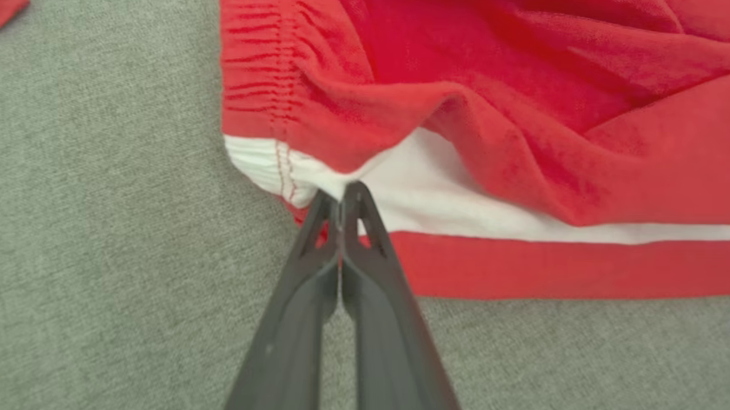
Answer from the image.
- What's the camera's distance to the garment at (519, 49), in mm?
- 137 mm
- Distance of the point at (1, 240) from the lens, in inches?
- 4.7 in
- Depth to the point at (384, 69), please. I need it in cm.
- 13.1 cm
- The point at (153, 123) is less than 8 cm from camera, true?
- No
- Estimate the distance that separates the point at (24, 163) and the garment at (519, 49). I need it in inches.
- 6.5 in
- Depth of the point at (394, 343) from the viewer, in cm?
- 6.6 cm
